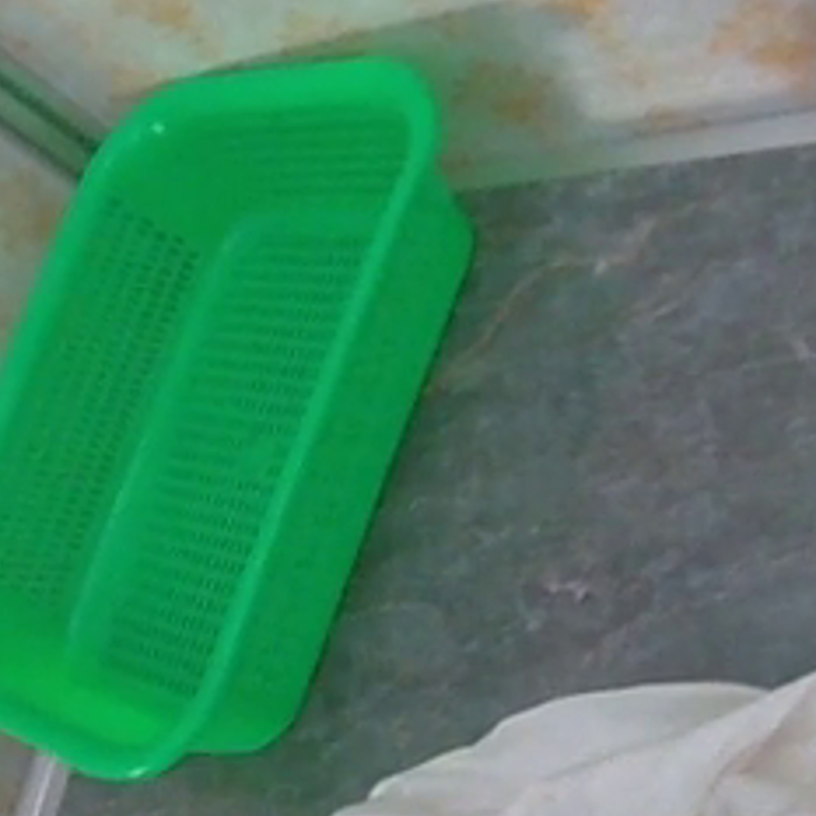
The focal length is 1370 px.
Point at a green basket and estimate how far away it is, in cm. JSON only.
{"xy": [208, 386], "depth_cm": 81.8}
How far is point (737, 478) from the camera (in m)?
0.572
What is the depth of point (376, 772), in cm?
64.5
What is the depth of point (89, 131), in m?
0.863
